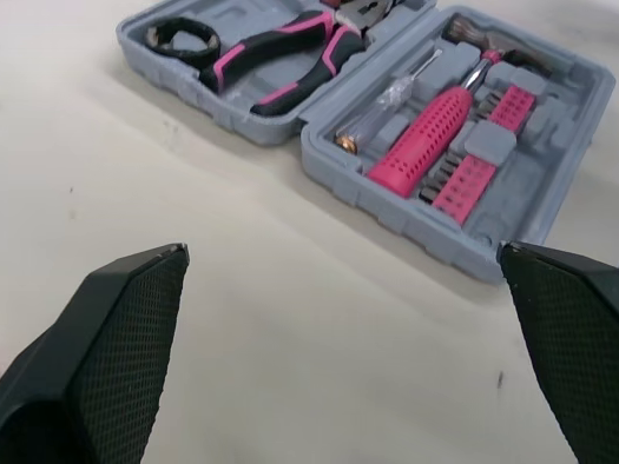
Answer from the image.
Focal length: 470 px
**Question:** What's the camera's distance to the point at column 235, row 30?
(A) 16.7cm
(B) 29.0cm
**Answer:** B

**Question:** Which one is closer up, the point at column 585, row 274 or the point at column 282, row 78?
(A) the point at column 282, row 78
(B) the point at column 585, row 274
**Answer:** B

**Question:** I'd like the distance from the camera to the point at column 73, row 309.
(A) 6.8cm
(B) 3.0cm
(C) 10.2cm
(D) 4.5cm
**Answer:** A

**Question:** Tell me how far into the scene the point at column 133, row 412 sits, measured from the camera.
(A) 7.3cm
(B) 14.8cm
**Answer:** A

